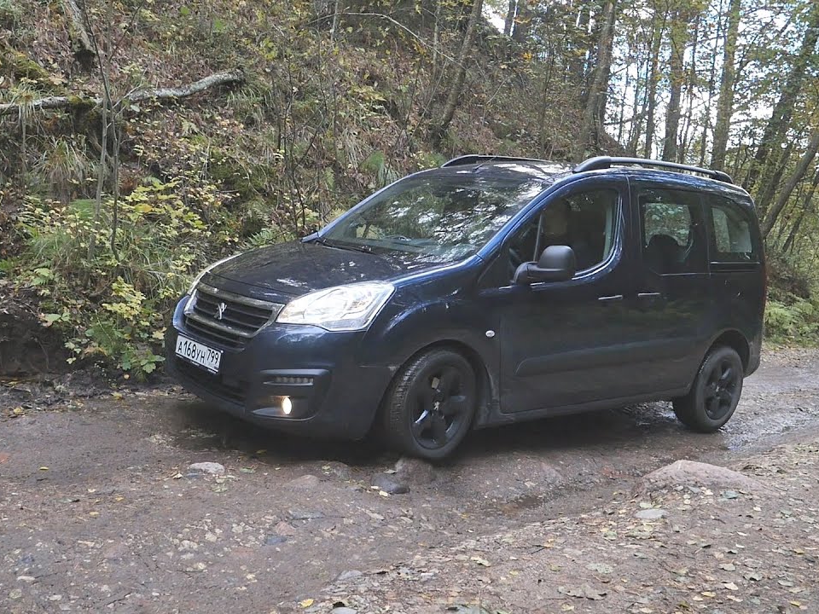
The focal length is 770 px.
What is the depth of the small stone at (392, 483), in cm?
451.2
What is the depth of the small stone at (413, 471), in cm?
474.6
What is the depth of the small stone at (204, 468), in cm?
452.7
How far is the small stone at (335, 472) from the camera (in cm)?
462.9
